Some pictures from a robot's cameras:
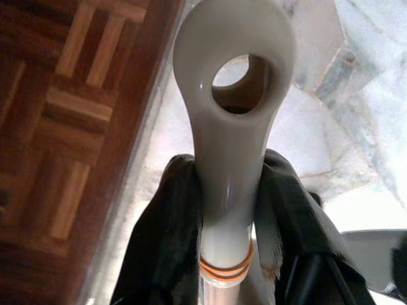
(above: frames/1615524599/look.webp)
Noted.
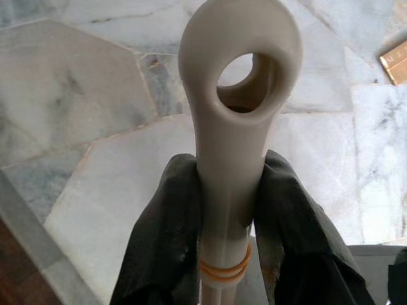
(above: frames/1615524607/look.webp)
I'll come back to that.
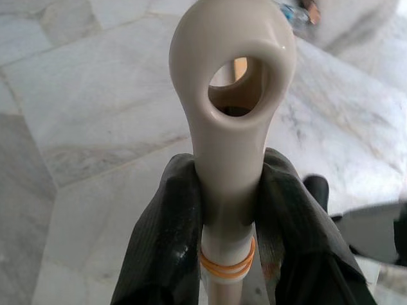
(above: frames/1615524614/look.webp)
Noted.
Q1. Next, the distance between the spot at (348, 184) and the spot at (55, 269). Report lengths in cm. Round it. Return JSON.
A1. {"result_cm": 75}

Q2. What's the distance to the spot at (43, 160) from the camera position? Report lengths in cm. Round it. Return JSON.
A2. {"result_cm": 63}

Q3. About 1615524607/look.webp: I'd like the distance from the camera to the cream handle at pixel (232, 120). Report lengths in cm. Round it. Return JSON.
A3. {"result_cm": 6}

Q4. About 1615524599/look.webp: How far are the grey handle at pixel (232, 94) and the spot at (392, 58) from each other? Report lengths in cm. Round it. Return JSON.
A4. {"result_cm": 84}

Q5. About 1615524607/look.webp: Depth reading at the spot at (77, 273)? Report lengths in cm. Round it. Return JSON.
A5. {"result_cm": 60}

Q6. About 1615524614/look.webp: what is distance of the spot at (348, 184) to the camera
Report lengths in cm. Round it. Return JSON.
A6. {"result_cm": 67}

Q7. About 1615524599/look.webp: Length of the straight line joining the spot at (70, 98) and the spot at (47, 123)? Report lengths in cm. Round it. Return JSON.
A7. {"result_cm": 6}

